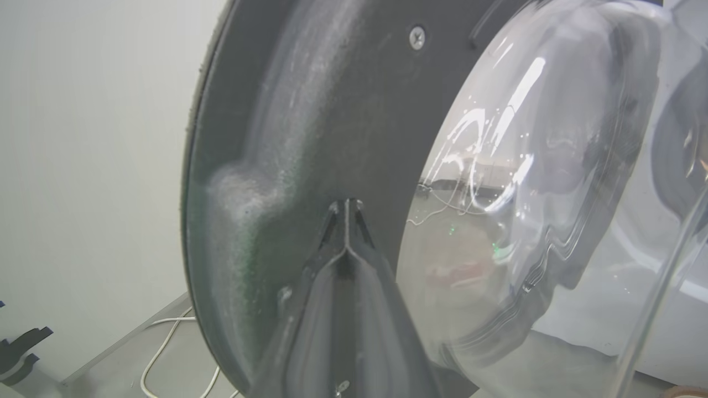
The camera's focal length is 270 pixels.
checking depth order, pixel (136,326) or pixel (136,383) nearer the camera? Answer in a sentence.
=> That's pixel (136,383).
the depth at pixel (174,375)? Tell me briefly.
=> Roughly 0.624 meters.
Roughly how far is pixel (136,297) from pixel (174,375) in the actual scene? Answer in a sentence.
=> I get 0.219 meters.
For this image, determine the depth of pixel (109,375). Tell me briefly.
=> About 0.628 meters.
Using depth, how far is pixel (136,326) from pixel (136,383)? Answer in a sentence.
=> The distance is about 0.148 meters.
